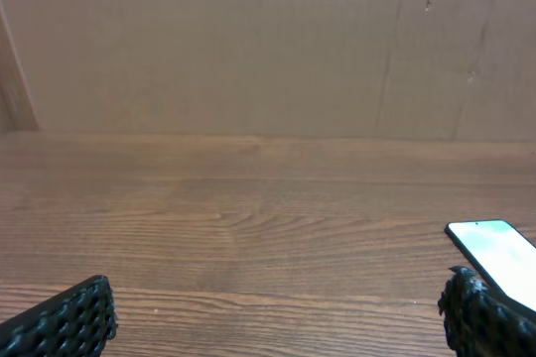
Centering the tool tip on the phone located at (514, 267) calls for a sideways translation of 24 centimetres to the right.
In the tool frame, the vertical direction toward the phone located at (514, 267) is down.
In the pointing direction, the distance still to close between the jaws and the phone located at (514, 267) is 18 centimetres.
